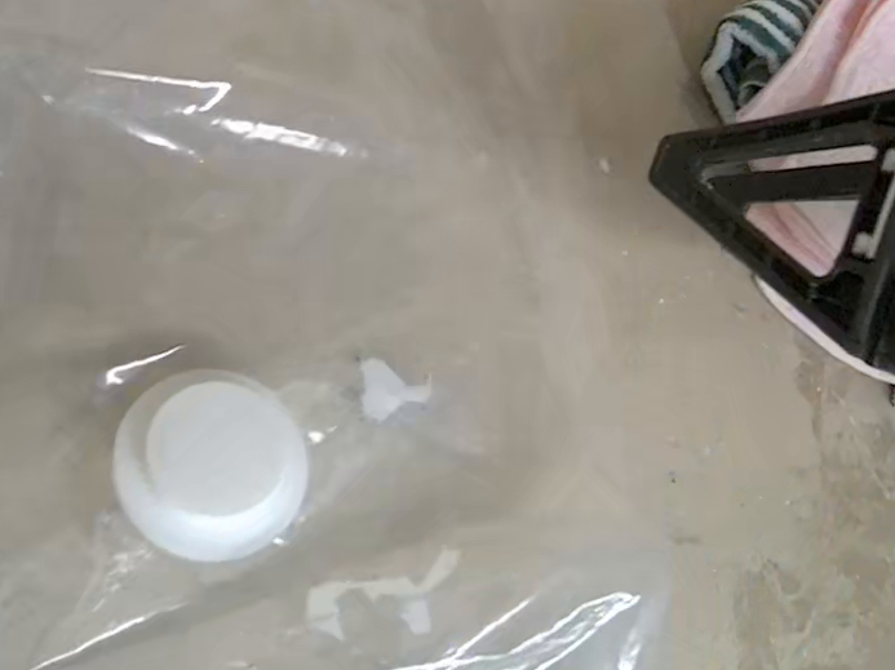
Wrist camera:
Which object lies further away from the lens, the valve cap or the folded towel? the folded towel
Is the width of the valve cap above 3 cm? yes
